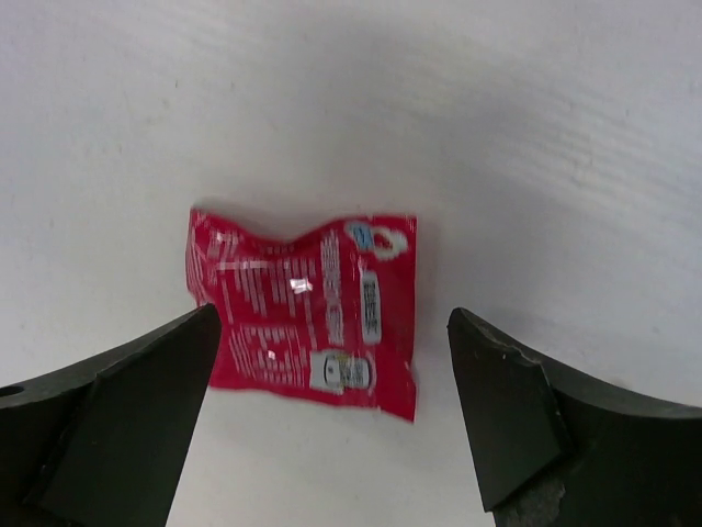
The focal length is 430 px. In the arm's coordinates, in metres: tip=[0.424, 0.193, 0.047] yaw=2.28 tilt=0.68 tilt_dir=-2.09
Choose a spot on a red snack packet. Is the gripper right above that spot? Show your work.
Red snack packet: at (315, 307)
Spot straight below the gripper: (350, 299)
Gap right in the picture ≈ -0.015 m
Gap up in the picture ≈ -0.005 m
Picture right, in the arm's axes = (cos(yaw), sin(yaw)) = (cos(2.28), sin(2.28)) = (-0.651, 0.759)
Picture up, in the arm's axes = (-sin(yaw), cos(yaw)) = (-0.759, -0.651)
Move = gap right × picture right + gap up × picture up = -0.015 × (-0.651, 0.759) + (-0.005) × (-0.759, -0.651) = (0.014, -0.008) m
New position = tip + move = (0.424, 0.193) + (0.014, -0.008) = (0.438, 0.185) m
Length of the move = √(0.014² + (-0.008)²) = 0.016 m
Lined up (within 0.02 m)? 0.016 < 0.02, so yes
